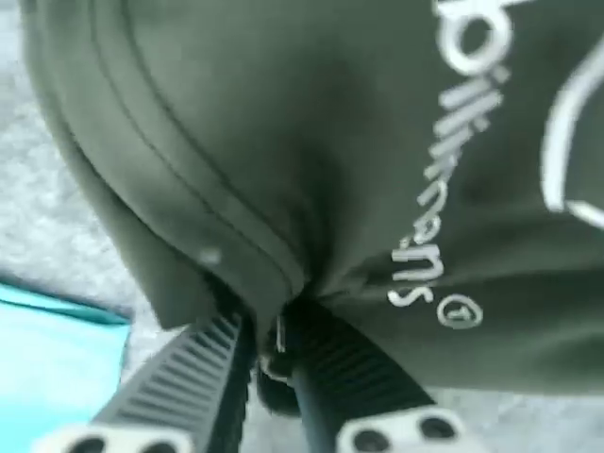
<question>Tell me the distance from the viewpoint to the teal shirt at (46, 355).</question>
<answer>about 15.5 cm</answer>
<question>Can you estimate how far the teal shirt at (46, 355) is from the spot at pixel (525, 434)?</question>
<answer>about 21.0 cm</answer>
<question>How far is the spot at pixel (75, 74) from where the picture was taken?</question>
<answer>about 10.2 cm</answer>
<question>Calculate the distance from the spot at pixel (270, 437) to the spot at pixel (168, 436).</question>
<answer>about 13.9 cm</answer>
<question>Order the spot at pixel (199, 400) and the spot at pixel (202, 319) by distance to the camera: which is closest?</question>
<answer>the spot at pixel (199, 400)</answer>
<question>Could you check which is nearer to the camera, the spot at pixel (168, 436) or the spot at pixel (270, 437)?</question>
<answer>the spot at pixel (168, 436)</answer>
